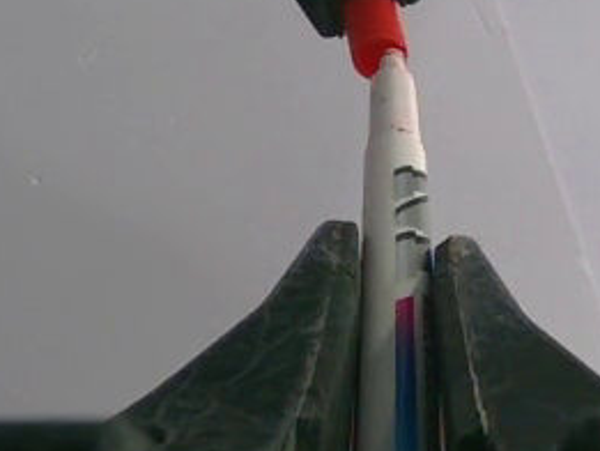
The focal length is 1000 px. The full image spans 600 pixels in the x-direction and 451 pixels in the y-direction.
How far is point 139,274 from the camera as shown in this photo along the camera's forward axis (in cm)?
72.1

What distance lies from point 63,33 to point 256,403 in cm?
65.9

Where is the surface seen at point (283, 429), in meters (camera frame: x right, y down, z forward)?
(-0.001, 0.015, 0.078)

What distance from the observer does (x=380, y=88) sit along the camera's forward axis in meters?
0.166

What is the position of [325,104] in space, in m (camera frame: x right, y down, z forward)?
(0.020, -0.087, 0.714)

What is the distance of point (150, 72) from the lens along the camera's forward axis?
71.0 cm

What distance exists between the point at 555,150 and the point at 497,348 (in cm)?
64.8

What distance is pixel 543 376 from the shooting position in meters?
0.088

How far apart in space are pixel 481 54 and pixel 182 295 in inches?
10.83

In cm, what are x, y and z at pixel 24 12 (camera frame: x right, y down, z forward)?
(-18.9, -14.9, 70.5)

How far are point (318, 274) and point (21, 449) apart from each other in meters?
0.087

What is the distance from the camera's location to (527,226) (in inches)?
28.34

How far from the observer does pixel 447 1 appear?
708mm

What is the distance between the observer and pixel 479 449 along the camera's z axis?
0.230 feet

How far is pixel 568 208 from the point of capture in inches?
28.33

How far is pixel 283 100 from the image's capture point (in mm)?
713
